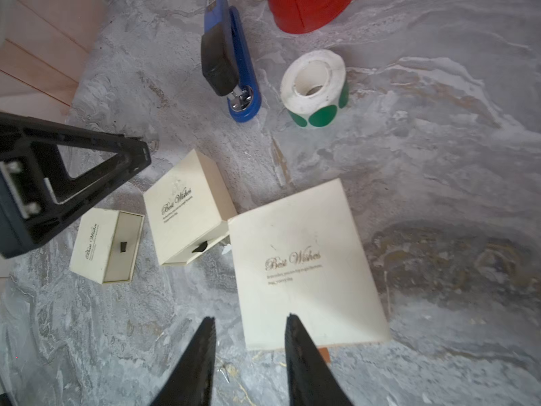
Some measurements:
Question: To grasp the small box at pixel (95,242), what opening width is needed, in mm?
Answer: approx. 85 mm

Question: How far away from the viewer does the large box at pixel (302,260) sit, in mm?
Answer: approx. 156 mm

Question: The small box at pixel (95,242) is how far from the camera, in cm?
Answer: approx. 27.6 cm

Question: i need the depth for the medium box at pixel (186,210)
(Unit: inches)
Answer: approx. 8.5 in

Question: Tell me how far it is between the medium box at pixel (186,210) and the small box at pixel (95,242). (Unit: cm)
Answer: approx. 14.6 cm

